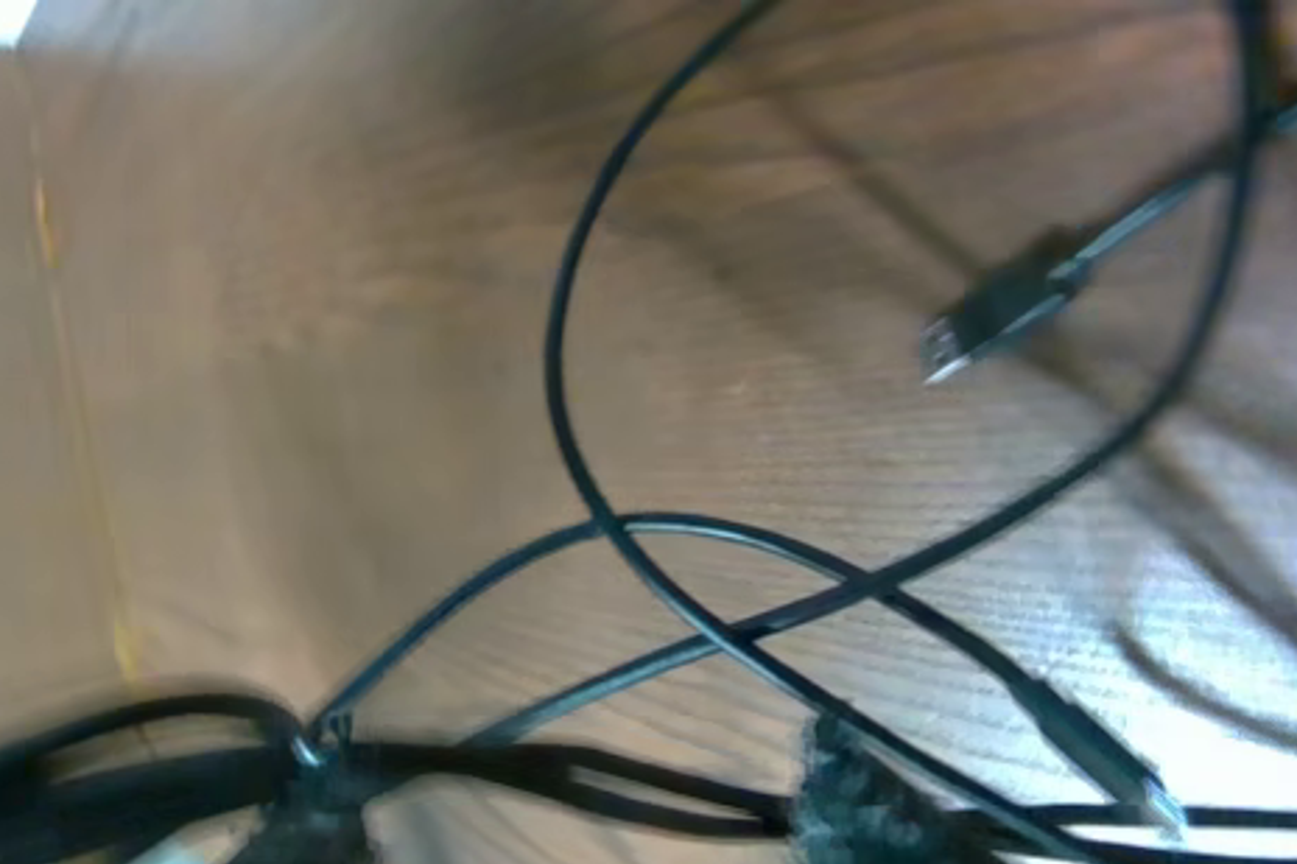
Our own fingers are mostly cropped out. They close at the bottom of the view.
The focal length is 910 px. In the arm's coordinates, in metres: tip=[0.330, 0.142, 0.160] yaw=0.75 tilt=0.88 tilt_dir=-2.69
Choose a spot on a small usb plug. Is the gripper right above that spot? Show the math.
Small usb plug: at (1024, 292)
Where the gripper would land: (1132, 559)
Offset right in the picture ≈ -0.028 m
Offset up in the picture ≈ 0.059 m
Picture right, in the arm's axes = (cos(yaw), sin(yaw)) = (cos(0.75), sin(0.75)) = (0.732, 0.682)
Picture up, in the arm's axes = (-sin(yaw), cos(yaw)) = (-0.682, 0.732)
Move = offset right × picture right + offset up × picture up = -0.028 × (0.732, 0.682) + 0.059 × (-0.682, 0.732) = (-0.061, 0.024) m
Target = tip + move = (0.330, 0.142) + (-0.061, 0.024) = (0.269, 0.166) m
Distance to move = √((-0.061)² + 0.024²) = 0.066 m
Lined up (within 0.02 m)? 0.066 ≥ 0.02, so no
